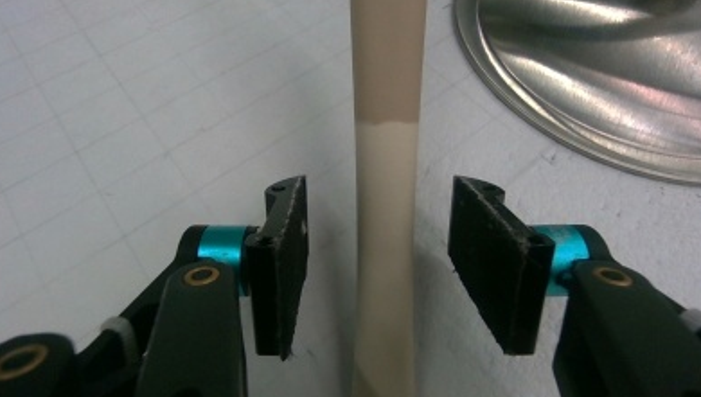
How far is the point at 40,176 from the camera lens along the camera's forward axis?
0.121 meters

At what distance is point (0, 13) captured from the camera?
159 millimetres

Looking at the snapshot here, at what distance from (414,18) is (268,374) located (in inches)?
3.47

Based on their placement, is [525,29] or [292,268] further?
[525,29]

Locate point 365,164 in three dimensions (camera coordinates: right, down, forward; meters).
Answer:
(0.003, -0.007, 0.083)

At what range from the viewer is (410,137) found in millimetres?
83

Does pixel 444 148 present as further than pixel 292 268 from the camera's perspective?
Yes

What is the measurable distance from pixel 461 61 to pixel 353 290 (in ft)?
0.318

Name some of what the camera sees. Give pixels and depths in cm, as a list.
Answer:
- handle (389, 87): 8.0 cm

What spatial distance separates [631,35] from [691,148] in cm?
4.9

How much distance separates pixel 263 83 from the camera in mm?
141

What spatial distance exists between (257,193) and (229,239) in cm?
4.9

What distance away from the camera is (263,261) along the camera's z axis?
2.52 inches

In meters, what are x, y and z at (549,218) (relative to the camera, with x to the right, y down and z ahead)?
(0.059, 0.006, 0.118)

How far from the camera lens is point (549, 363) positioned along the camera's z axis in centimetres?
9.9

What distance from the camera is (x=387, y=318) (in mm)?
84

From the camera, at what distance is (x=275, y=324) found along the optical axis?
6.6 cm

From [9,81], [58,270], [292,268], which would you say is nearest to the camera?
[292,268]
